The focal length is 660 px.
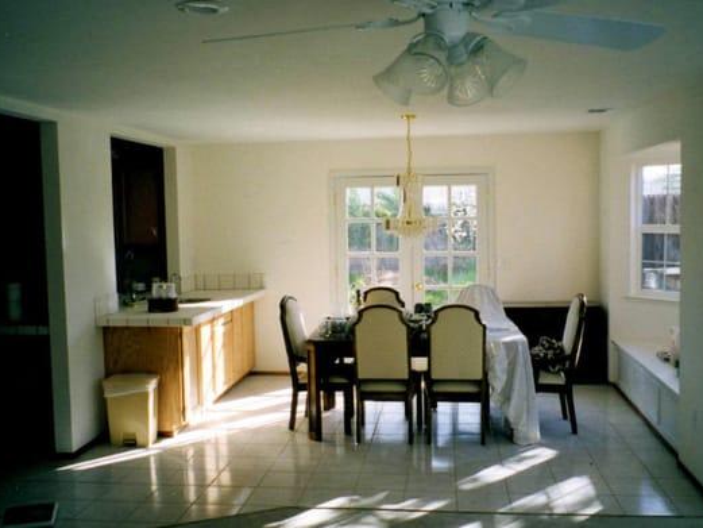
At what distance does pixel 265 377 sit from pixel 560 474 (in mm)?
3577

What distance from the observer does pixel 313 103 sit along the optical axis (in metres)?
4.51

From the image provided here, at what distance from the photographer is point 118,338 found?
5.13 meters

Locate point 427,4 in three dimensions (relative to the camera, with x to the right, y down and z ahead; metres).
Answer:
(0.20, -0.70, 1.79)

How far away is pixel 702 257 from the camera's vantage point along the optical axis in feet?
12.7

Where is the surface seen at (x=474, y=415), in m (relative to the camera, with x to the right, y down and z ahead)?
(1.03, 1.26, 5.53)

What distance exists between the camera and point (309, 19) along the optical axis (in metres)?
2.56

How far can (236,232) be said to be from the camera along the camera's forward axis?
709 centimetres

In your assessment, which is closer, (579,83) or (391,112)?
(579,83)

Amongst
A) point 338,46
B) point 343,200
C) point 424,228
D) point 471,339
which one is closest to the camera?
point 338,46

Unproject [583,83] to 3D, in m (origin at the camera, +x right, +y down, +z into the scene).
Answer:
(1.41, -1.10, 4.02)

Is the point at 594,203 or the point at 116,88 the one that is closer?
the point at 116,88

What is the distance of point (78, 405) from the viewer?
479 cm

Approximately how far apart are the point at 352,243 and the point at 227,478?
3.23 metres

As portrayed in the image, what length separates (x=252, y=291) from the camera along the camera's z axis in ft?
22.8

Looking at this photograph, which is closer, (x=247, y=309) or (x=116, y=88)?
(x=116, y=88)

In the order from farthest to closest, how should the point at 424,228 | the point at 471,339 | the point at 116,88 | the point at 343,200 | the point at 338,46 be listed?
1. the point at 343,200
2. the point at 424,228
3. the point at 471,339
4. the point at 116,88
5. the point at 338,46

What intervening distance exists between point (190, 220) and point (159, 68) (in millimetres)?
3836

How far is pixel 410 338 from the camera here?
16.3 ft

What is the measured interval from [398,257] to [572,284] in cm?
177

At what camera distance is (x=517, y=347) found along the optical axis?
191 inches

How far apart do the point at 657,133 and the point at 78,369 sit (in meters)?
4.50

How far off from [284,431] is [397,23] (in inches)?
156
